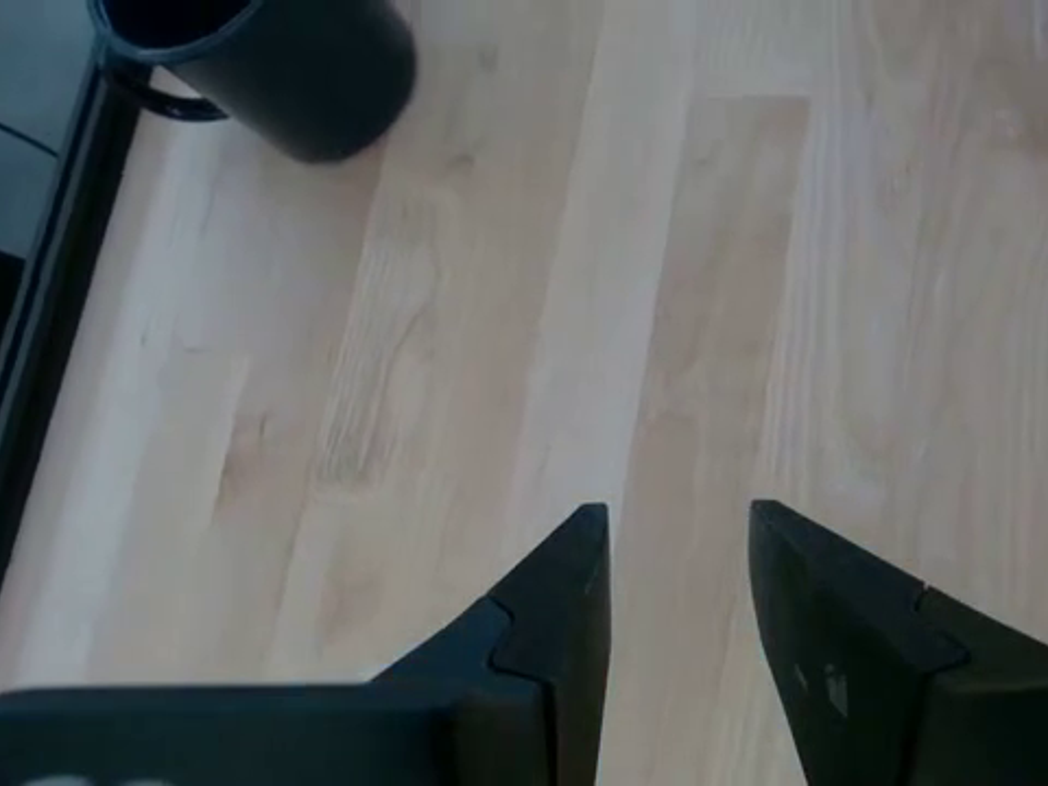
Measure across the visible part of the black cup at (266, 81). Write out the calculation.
Actual span ~ 14.3 cm
Opposite edges: (110, 81), (413, 81)
Apparent span = 413 - 110 = 303 px
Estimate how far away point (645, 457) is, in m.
0.270
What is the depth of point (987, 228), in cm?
25.3
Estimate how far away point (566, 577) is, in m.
0.079
